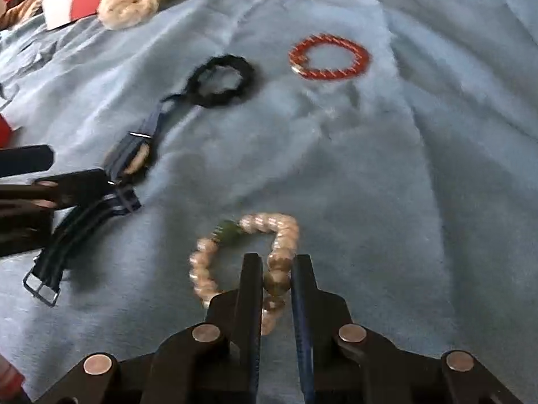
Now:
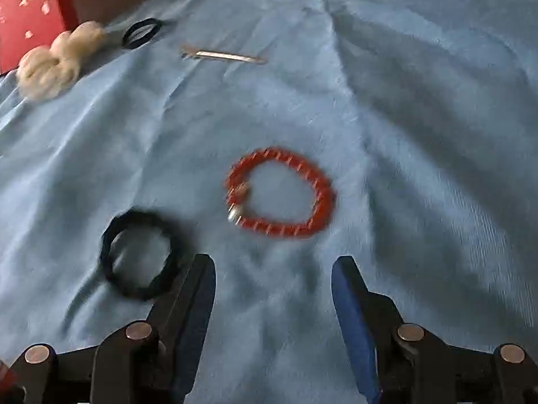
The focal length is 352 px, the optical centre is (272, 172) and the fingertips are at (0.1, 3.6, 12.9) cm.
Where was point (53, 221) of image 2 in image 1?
[141, 87]
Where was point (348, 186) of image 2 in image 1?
[379, 50]
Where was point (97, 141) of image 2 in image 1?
[182, 40]
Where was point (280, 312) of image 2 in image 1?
[334, 118]
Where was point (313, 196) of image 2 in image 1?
[354, 58]
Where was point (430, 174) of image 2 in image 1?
[438, 41]
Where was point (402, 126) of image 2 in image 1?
[416, 18]
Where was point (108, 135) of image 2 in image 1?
[192, 36]
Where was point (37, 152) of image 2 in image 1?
[118, 57]
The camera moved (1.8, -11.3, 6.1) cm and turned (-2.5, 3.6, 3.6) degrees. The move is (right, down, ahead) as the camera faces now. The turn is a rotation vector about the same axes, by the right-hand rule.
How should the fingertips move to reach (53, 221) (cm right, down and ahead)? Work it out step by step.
Match in image 1: (141, 87)
Lens distortion: too large to triangulate
Depth by eye ~ 21.5 cm
Right of the camera ~ -15.7 cm
Down from the camera ~ 3.5 cm
From the fingertips = (right, down, depth) - fingertips = (-15.7, 3.5, 21.5) - (0.1, 3.6, 12.9) = (-15.8, -0.1, 8.6) cm
Between the fingers? no
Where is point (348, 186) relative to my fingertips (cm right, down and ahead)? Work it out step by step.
Match in image 1: (379, 50)
Lens distortion: too large to triangulate
Depth by eye ~ 18.0 cm
Right of the camera = (x - centre x) * depth / focal length = (348 - 272) * 18.0 / 352 = 3.9 cm
Down from the camera = (y - centre y) * depth / focal length = (186 - 172) * 18.0 / 352 = 0.7 cm
From the fingertips = (right, down, depth) - fingertips = (3.9, 0.7, 18.0) - (0.1, 3.6, 12.9) = (3.8, -2.9, 5.1) cm
Between the fingers? no
